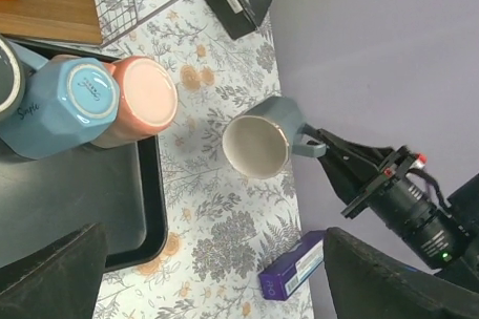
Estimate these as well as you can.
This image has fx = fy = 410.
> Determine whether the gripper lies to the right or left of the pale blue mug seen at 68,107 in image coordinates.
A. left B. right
B
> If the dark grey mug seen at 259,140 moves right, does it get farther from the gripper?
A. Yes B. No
A
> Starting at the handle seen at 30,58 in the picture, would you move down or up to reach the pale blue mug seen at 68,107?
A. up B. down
B
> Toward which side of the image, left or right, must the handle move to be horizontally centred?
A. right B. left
A
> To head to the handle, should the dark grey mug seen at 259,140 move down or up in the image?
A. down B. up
B
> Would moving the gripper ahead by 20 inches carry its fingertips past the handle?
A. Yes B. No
A
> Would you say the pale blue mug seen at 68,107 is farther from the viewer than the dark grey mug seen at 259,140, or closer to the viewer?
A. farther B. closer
B
